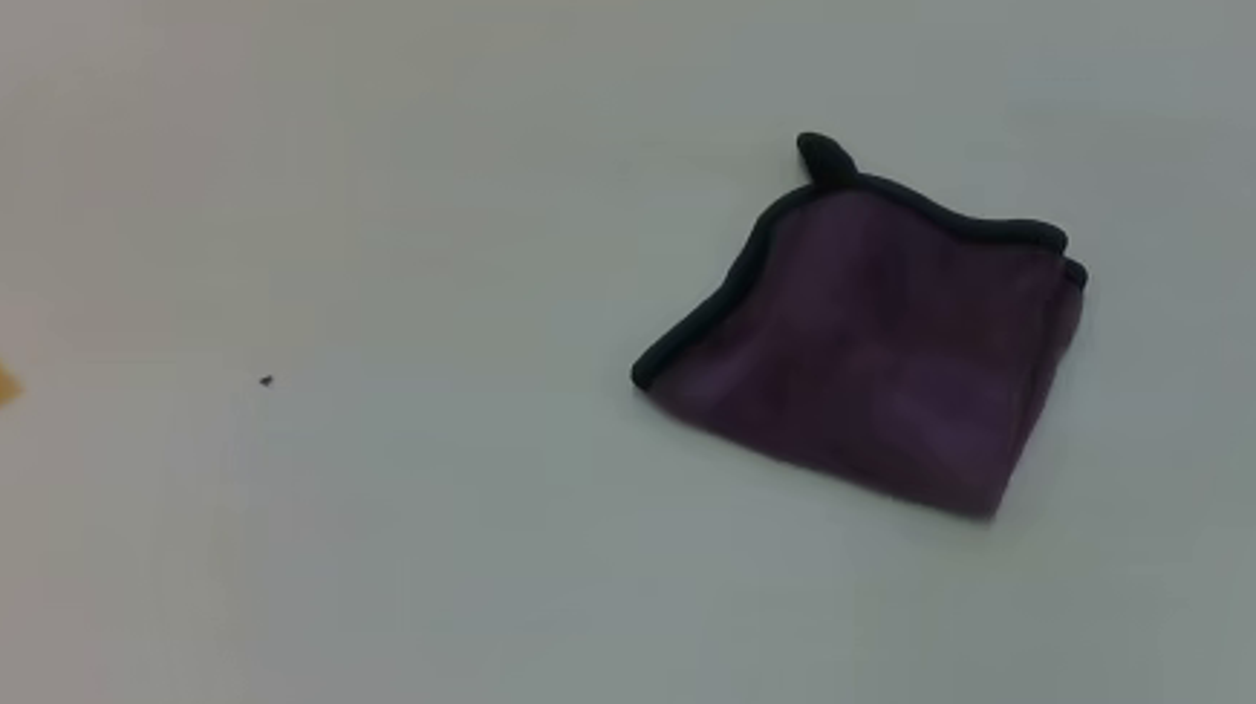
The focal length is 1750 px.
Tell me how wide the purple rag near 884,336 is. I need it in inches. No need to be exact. 5 inches, roughly.
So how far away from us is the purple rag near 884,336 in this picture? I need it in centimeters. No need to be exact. The camera is 59 centimeters from the purple rag near 884,336.
